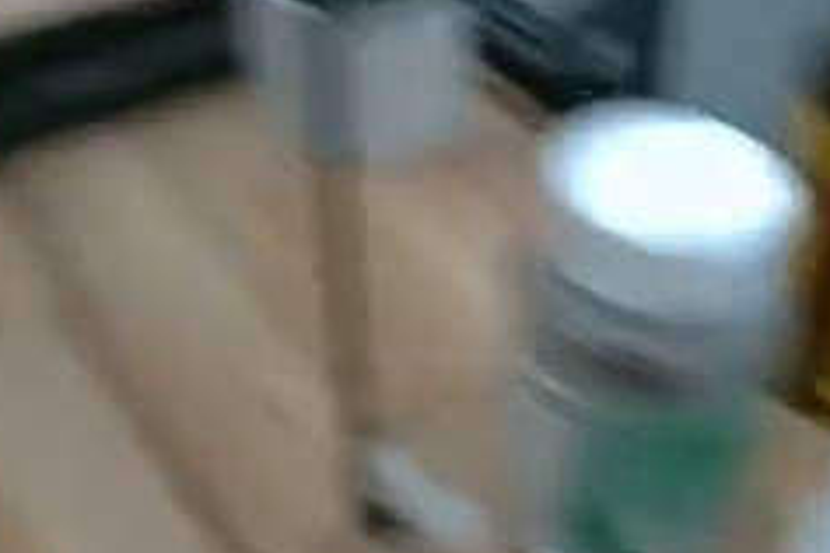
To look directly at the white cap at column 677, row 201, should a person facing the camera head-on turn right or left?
left
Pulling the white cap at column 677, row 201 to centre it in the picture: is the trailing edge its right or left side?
right
